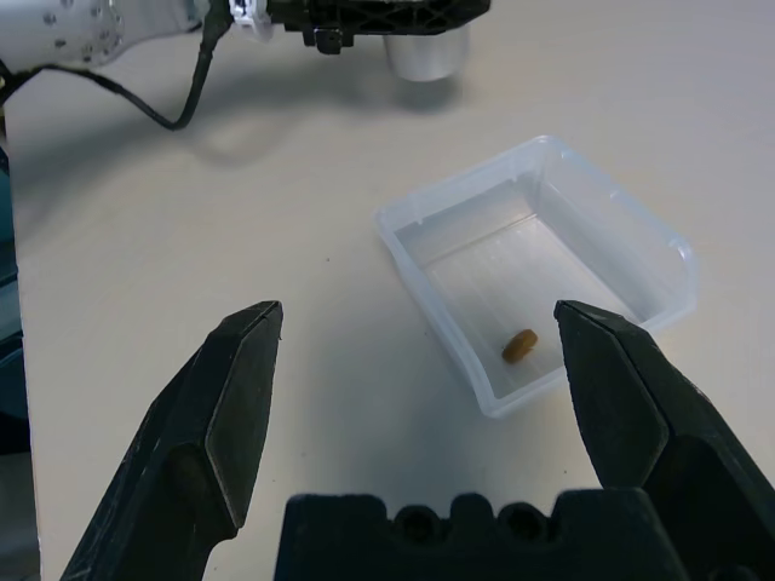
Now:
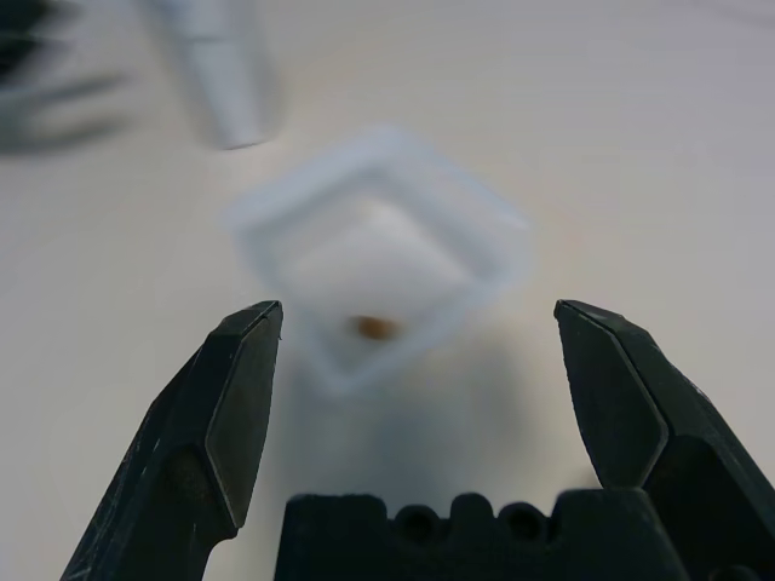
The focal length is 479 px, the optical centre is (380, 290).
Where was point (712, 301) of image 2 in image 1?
out of view
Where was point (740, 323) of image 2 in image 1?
out of view
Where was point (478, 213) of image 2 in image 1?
[638, 234]
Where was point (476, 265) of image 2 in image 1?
[634, 292]
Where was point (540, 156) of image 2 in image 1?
[710, 175]
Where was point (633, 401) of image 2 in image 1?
on the gripper
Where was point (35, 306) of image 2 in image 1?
[195, 285]
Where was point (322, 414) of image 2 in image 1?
[468, 428]
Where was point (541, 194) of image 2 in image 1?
[711, 218]
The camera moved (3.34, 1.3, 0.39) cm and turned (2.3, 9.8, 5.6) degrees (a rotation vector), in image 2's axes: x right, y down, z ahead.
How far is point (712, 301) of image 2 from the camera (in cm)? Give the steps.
Same point in image 1: out of view, so can't triangulate
Estimated depth ≈ 21.5 cm
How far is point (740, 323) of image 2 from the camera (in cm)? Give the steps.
Same point in image 1: out of view, so can't triangulate
Estimated depth ≈ 20.7 cm
